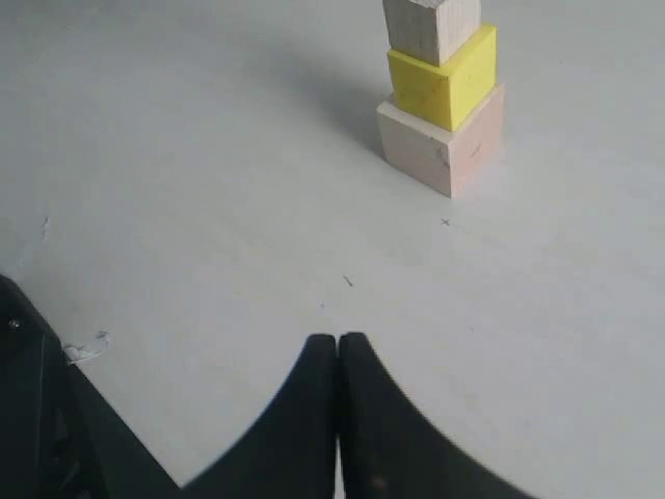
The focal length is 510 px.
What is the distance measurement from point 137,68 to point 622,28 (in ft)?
1.985

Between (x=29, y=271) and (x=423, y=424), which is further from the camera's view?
(x=29, y=271)

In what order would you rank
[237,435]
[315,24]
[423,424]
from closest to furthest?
[423,424] < [237,435] < [315,24]

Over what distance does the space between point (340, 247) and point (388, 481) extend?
0.431 metres

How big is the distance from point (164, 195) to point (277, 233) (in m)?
0.156

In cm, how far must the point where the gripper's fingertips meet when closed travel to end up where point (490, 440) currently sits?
30.7

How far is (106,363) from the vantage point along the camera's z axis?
491 mm

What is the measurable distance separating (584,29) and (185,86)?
1.579 feet

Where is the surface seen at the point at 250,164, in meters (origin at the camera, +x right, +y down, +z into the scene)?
(-0.090, -0.073, 0.579)

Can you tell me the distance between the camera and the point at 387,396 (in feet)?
0.287

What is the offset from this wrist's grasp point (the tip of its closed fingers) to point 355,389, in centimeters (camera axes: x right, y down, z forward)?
(0.3, -0.6, -3.0)

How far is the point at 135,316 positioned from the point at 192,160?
194mm

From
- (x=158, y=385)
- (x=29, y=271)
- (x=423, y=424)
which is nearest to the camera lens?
(x=423, y=424)

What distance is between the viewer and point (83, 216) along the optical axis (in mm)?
599

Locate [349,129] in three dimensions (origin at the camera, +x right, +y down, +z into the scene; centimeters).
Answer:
(2.1, -11.1, 57.1)

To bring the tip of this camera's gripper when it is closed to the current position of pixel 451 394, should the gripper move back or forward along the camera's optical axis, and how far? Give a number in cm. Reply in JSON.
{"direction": "forward", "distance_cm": 28.1}

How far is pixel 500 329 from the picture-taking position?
417 mm

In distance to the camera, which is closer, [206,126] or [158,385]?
[158,385]

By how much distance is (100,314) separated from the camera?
522 mm

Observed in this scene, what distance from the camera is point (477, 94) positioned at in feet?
1.376

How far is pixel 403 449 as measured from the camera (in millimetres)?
72

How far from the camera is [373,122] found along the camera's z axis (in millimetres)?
567

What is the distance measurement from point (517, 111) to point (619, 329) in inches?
9.32

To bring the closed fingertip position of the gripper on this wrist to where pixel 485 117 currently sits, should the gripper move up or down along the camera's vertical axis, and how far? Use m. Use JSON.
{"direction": "up", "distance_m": 0.130}

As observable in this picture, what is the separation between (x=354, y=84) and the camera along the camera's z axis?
23.81 inches

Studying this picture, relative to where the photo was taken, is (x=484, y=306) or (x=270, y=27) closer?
(x=484, y=306)

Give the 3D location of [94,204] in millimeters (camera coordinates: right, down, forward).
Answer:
(-277, -29, 604)
